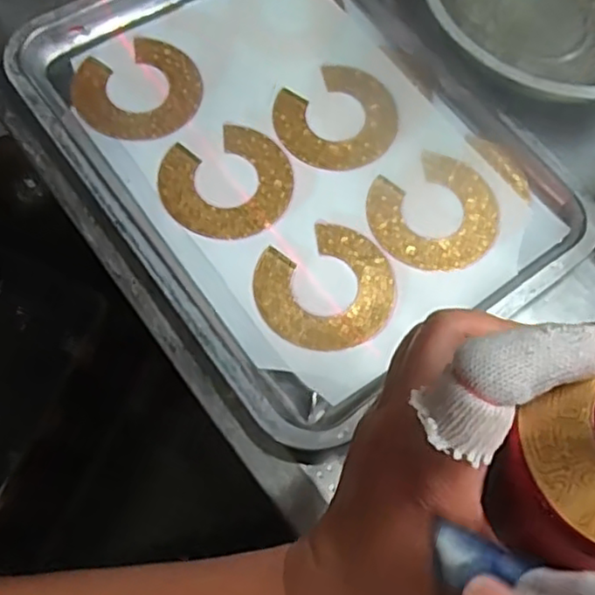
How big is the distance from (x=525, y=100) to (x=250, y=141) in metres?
0.198

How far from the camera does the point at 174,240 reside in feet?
1.337

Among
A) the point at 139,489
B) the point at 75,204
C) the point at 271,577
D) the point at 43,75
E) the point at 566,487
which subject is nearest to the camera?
the point at 566,487

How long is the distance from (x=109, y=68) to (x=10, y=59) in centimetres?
6.1

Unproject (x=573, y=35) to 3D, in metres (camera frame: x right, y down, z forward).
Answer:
(0.208, -0.198, 0.488)

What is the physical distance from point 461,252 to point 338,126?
122mm

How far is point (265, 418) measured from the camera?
0.357 m

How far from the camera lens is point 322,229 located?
0.421 m

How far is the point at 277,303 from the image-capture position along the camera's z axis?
0.398 metres

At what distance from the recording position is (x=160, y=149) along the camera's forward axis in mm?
440

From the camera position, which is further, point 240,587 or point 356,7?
point 356,7

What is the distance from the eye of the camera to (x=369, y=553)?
0.227 meters

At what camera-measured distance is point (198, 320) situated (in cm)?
37.7

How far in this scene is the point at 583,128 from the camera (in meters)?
0.463

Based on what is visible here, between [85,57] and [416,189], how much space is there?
0.801 feet

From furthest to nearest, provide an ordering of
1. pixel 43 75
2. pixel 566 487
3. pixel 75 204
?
pixel 43 75 → pixel 75 204 → pixel 566 487

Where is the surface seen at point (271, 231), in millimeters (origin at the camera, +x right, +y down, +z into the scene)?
(-16, -42, 422)

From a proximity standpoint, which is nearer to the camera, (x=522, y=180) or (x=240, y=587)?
(x=240, y=587)

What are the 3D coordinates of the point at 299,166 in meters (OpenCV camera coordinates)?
(0.001, -0.087, 0.441)

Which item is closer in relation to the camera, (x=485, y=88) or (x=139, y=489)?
(x=485, y=88)

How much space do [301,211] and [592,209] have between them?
0.187m

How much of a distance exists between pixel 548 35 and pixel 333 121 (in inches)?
7.25

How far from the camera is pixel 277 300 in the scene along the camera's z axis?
398 millimetres
